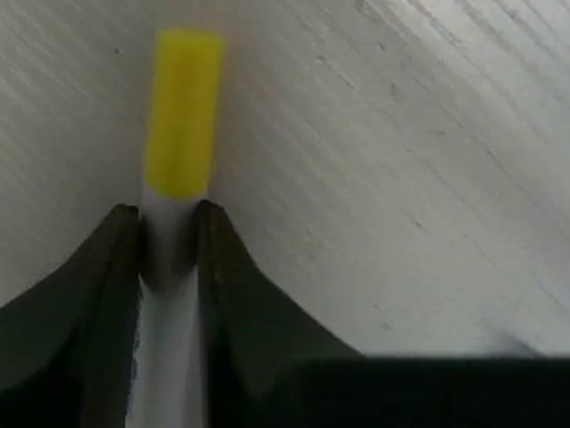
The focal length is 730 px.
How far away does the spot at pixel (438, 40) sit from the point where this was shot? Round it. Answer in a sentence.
The depth is 14 cm.
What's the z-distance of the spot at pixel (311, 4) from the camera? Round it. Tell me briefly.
13 cm, roughly.
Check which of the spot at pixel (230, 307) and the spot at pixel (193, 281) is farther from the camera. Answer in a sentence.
The spot at pixel (193, 281) lies farther out.
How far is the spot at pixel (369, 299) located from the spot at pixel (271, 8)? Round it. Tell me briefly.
About 6 cm, straight-line.
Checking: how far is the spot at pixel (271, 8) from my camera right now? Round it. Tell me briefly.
Roughly 13 cm.
